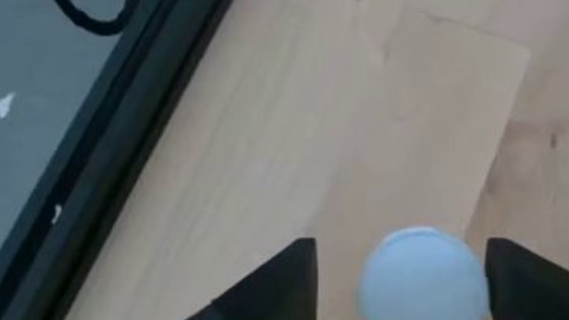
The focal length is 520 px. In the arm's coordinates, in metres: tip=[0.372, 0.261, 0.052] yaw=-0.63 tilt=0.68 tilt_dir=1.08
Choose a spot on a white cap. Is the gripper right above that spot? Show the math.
White cap: at (422, 295)
Where the gripper would land: (405, 264)
Error right in the picture ≈ 0.003 m
Error up in the picture ≈ -0.008 m
Picture right, in the arm's axes = (cos(yaw), sin(yaw)) = (cos(-0.63), sin(-0.63)) = (0.808, -0.589)
Picture up, in the arm's axes = (-sin(yaw), cos(yaw)) = (0.589, 0.808)
Move = error right × picture right + error up × picture up = 0.003 × (0.808, -0.589) + (-0.008) × (0.589, 0.808) = (-0.002, -0.008) m
New position = tip + move = (0.372, 0.261) + (-0.002, -0.008) = (0.370, 0.253) m
Distance to move = √((-0.002)² + (-0.008)²) = 0.008 m
Lined up (within 0.02 m)? 0.008 < 0.02, so yes
